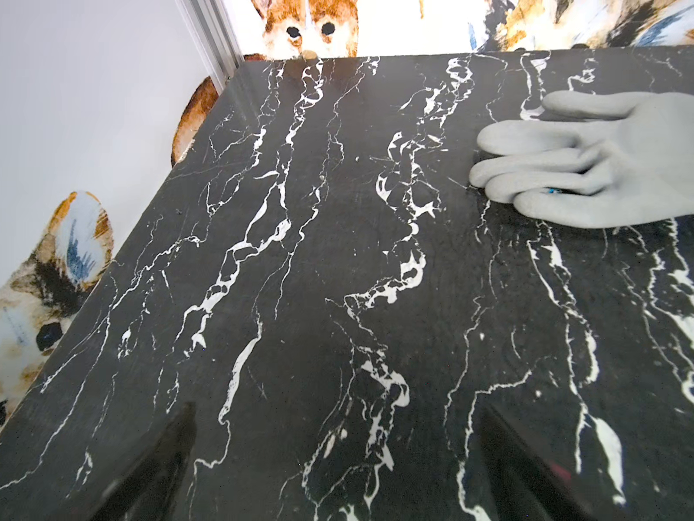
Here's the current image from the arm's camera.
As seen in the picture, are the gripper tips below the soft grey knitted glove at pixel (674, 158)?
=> yes
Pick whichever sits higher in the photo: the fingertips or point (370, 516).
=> the fingertips
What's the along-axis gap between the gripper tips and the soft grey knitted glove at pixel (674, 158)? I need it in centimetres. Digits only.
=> 12.4
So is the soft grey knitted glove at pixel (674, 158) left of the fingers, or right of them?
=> right
